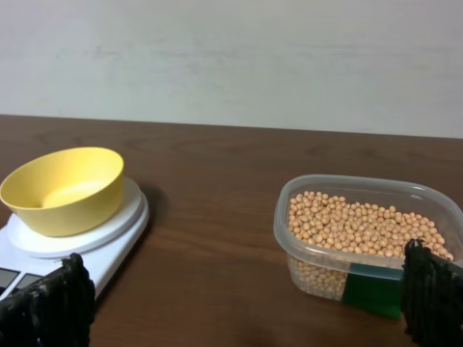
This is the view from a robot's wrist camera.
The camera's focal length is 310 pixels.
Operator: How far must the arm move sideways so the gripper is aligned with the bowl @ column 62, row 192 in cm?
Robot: I need to move sideways to line up with the bowl @ column 62, row 192, and the move is 20.8 cm left.
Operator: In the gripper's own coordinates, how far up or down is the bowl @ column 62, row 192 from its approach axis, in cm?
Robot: The TCP, moving up or down in the end effector's frame to center on the bowl @ column 62, row 192, needs to go 10.2 cm down.
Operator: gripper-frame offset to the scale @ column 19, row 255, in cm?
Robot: The TCP reaches the scale @ column 19, row 255 after a tool-frame translation of 21.8 cm left, 13.2 cm down and 17.2 cm forward.
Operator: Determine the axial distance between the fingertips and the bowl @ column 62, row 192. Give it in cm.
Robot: For the fingertips to be even with the bowl @ column 62, row 192, the arm must advance 24.9 cm.
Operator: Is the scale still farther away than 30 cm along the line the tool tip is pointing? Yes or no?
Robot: no
